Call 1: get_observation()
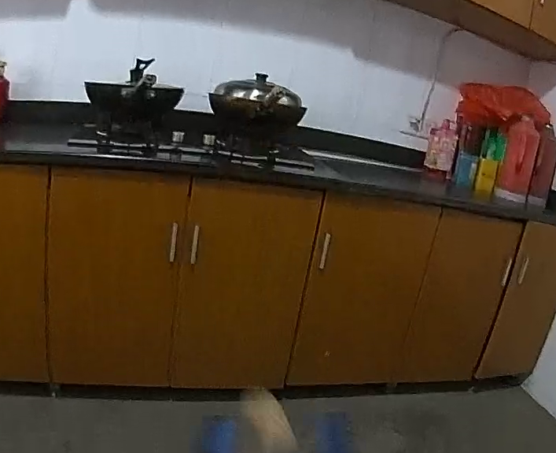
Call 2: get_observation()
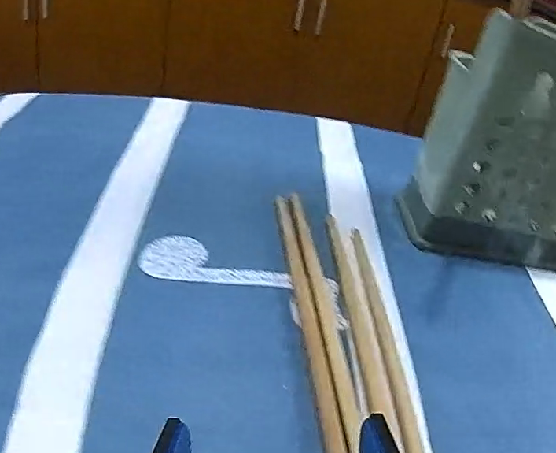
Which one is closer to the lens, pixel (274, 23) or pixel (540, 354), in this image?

pixel (540, 354)

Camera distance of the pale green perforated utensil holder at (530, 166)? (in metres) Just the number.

0.24

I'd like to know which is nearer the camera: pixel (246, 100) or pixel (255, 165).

pixel (255, 165)

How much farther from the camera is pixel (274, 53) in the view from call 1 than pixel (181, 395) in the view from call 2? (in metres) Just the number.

1.62

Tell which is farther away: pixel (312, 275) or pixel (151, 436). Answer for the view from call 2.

pixel (312, 275)

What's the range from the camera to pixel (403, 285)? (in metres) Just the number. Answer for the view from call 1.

1.55

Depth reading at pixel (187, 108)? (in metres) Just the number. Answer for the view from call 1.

1.76

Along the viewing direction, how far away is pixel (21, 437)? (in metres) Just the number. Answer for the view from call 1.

1.13

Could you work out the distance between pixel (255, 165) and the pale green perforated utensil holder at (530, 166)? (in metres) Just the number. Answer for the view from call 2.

0.17

